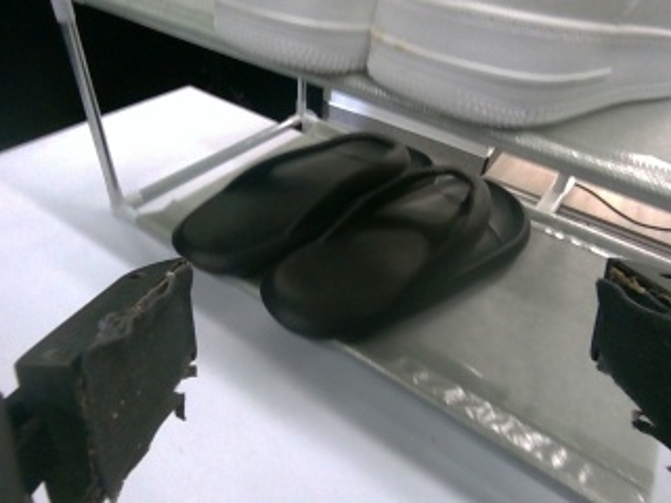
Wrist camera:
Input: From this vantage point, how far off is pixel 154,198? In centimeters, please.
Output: 44.1
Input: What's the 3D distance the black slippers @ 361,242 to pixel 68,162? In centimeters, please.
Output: 33.4
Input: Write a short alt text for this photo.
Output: A robot gripper faces a small shoe rack with a pair of slip-on footwear on its lower shelf and thick-soled shoes above.
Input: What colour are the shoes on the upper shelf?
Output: The shoes on the upper shelf are white.
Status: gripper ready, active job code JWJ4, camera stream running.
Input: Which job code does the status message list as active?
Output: JWJ4
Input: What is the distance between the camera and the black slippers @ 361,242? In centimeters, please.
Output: 36.0
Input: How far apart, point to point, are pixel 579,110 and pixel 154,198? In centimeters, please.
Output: 37.6
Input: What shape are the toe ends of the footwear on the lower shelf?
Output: The toe ends are rounded.
